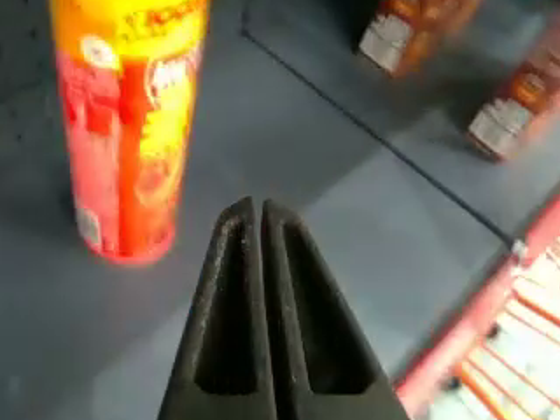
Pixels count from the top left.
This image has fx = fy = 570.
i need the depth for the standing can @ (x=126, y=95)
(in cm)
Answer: The standing can @ (x=126, y=95) sits about 24.0 centimetres away.
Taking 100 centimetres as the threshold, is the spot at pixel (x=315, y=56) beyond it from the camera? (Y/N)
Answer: N
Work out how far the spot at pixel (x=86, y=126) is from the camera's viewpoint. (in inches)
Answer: It's 10.3 inches away.
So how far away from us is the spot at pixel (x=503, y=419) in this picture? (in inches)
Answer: Roughly 47.6 inches from the viewpoint.
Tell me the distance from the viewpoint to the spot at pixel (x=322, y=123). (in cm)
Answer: About 47.3 centimetres.
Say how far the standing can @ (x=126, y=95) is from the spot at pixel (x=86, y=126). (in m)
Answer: About 0.035 metres, straight-line.
